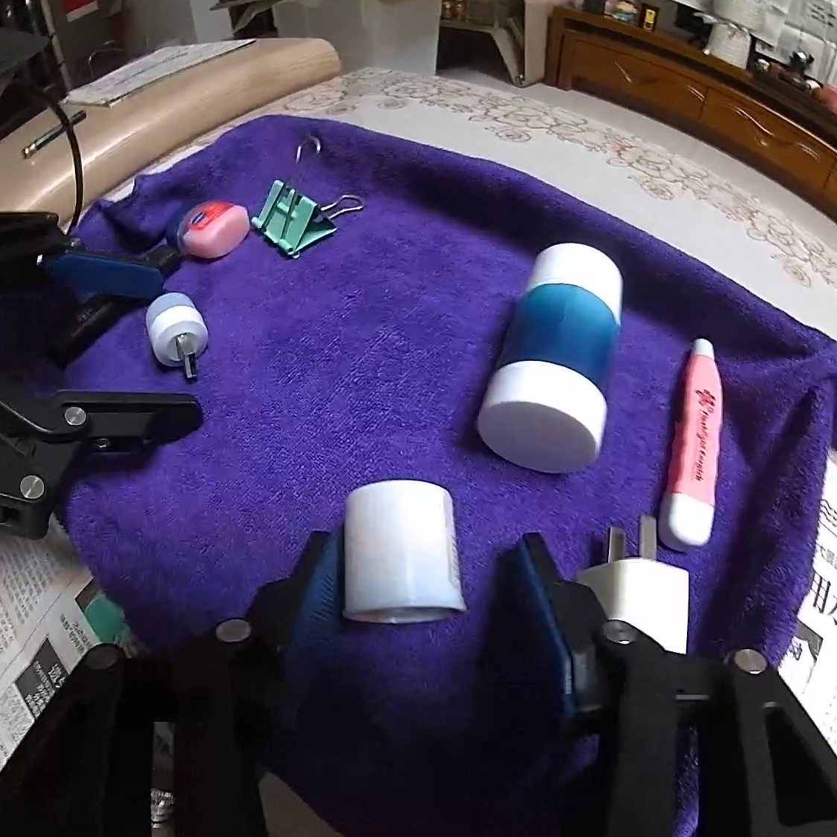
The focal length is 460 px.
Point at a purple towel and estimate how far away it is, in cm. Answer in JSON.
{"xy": [348, 362], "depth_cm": 16.3}
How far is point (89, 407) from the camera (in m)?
0.109
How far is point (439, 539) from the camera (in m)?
0.106
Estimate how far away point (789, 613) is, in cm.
8.5
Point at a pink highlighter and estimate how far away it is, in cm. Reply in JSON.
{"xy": [686, 509], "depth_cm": 12.2}
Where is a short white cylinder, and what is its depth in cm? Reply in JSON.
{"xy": [398, 532], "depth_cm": 10.3}
